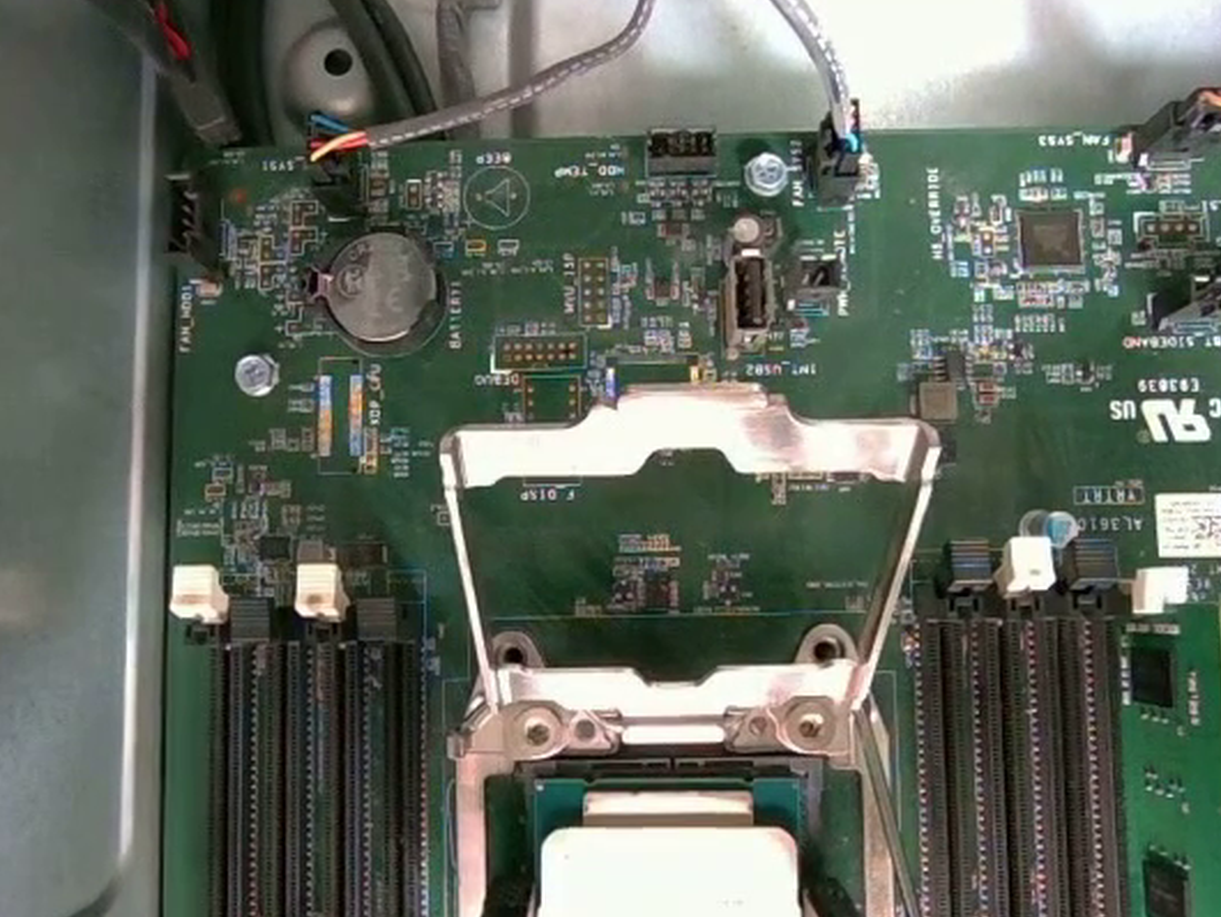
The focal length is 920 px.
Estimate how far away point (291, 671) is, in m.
0.158
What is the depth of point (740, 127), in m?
0.183
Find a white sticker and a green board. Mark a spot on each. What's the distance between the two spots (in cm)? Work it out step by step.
White sticker: at (1192, 521), depth ≈ 16.2 cm
Green board: at (685, 567), depth ≈ 16.4 cm
Offset in the image plane ≈ 9.1 cm
Depth offset = 16.4 - 16.2 = 0.2 cm
Total distance = √(offset in the image plane² + depth offset²) = √(9.1² + 0.2²) = 9.1 cm
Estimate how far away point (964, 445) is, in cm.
16.4
